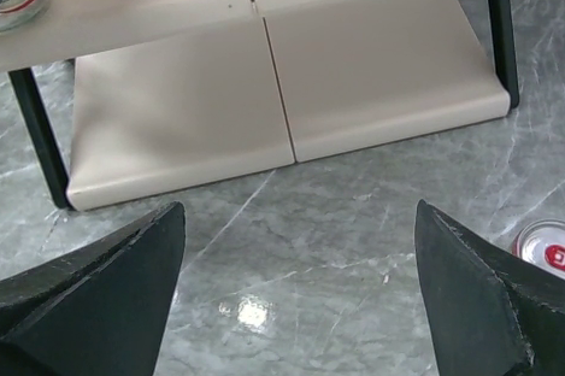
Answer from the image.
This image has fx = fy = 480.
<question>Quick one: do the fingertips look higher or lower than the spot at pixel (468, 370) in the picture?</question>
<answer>higher</answer>
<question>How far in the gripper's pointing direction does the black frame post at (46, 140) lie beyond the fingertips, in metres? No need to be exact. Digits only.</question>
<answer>0.22</answer>
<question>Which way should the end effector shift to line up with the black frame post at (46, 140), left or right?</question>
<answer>left</answer>
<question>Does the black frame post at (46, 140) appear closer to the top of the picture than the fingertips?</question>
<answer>yes</answer>
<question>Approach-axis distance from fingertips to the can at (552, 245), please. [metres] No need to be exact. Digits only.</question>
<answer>0.07</answer>
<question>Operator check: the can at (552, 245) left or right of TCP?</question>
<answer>right</answer>
